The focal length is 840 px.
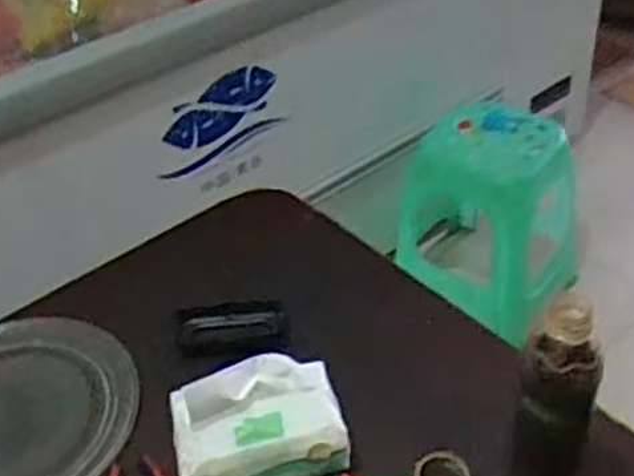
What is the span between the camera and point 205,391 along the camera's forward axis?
2.295ft

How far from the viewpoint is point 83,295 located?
3.177ft

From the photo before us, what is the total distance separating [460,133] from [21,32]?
0.977 metres

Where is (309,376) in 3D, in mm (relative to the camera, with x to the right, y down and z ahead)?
(-7, 121, 739)

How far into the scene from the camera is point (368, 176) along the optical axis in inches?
69.02

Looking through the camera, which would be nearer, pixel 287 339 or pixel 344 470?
pixel 344 470

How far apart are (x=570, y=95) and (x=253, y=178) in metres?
1.014

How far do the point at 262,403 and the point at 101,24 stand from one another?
1552 mm

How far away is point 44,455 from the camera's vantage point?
0.773 meters

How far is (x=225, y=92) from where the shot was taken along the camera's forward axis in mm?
1451

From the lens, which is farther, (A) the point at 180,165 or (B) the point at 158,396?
(A) the point at 180,165

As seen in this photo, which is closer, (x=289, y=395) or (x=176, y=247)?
(x=289, y=395)

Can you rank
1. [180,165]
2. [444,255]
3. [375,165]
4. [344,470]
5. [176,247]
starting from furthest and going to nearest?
[444,255], [375,165], [180,165], [176,247], [344,470]

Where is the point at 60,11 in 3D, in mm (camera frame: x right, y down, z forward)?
(-582, -515, 1904)

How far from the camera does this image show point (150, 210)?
1502 millimetres

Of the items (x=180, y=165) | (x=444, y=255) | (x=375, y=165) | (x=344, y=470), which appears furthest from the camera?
(x=444, y=255)

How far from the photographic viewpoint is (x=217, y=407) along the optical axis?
0.702m

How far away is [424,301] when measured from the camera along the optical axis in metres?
0.929

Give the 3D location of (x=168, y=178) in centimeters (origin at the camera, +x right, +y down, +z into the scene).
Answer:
(-25.9, -10.4, 146.8)

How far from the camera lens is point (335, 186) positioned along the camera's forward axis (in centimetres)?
176.5

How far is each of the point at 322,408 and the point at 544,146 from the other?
3.665 ft

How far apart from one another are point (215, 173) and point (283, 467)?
0.869 meters

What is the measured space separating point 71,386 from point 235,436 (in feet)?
0.702
